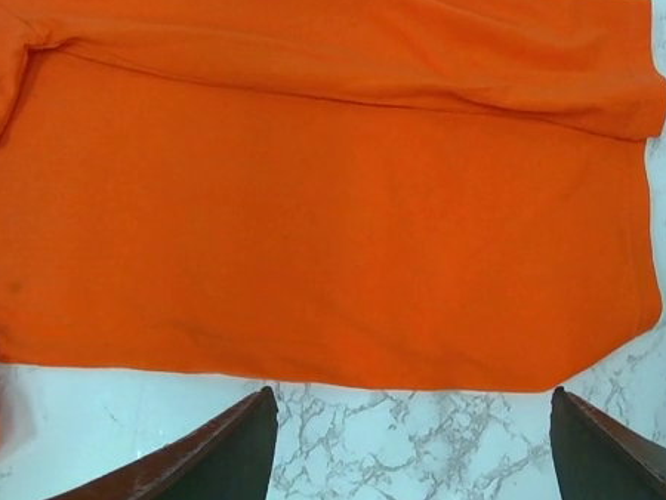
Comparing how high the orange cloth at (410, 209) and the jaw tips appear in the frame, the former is higher.
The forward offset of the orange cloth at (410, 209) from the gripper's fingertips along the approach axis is 20.4 cm.
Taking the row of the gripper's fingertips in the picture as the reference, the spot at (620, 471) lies below it.
